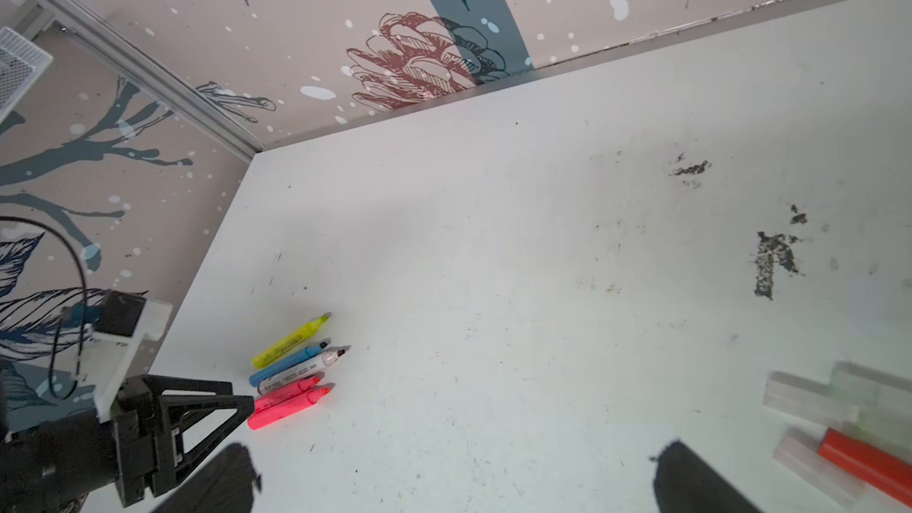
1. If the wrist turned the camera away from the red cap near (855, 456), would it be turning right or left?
Left.
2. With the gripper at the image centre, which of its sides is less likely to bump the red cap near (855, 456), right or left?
Left.
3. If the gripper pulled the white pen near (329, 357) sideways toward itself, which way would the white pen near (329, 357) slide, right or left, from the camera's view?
Right.
